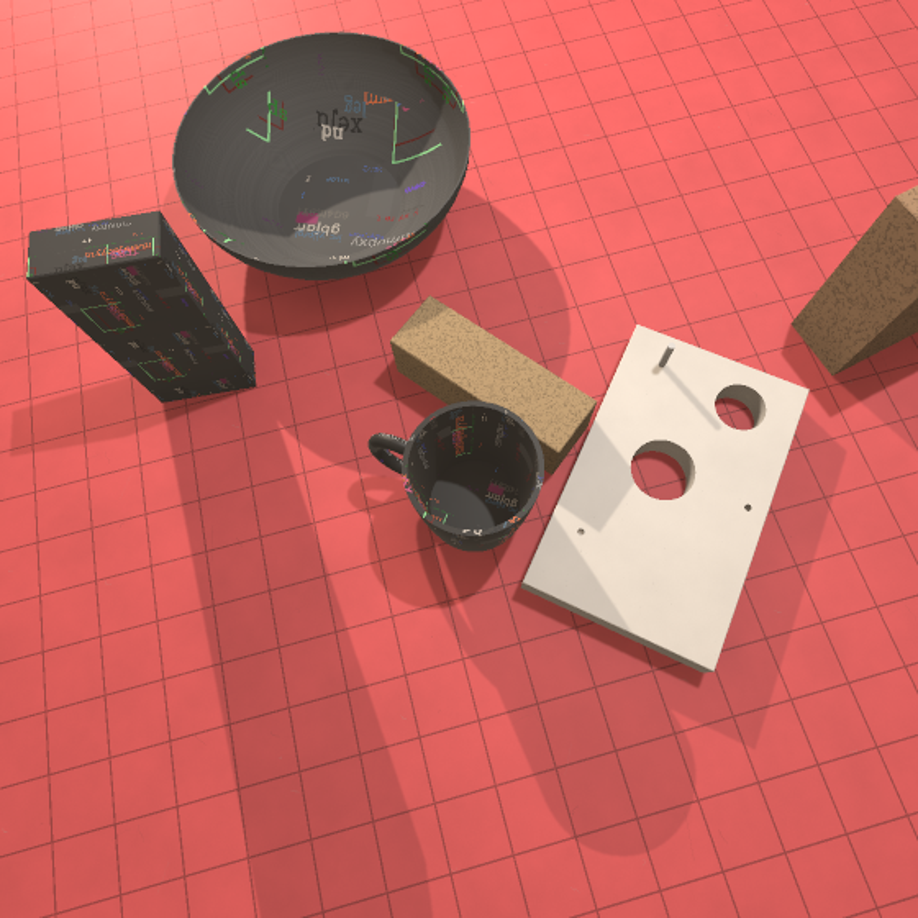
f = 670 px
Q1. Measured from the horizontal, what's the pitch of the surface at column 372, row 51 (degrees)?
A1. 76°

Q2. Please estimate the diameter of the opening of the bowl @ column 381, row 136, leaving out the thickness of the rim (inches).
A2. 8.8 in

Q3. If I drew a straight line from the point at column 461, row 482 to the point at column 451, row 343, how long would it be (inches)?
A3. 3.9 in

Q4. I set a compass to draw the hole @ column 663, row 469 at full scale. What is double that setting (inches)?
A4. 1.7 in

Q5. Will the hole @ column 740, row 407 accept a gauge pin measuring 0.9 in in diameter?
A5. Yes

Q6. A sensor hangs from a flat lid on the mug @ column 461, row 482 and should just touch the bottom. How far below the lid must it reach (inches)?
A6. 3.2 in

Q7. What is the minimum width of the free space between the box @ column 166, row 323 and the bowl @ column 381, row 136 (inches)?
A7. 1.5 in

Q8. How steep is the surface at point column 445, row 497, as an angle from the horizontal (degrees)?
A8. 0°

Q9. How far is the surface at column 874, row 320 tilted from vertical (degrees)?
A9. 0°

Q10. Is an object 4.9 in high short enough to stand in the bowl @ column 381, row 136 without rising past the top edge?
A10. No

